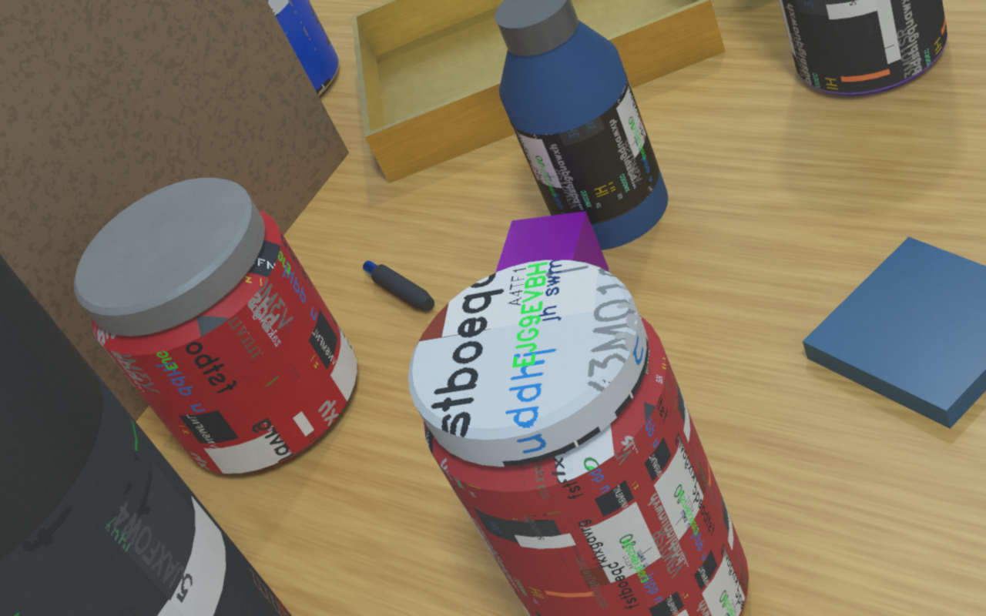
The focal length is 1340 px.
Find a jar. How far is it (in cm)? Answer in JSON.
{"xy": [216, 325], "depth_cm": 49.4}
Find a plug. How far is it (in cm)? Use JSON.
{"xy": [399, 286], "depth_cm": 58.8}
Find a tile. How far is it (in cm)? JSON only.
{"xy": [912, 332], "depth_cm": 46.6}
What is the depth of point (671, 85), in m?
0.638
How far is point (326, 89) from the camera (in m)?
0.747
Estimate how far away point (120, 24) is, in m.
0.569
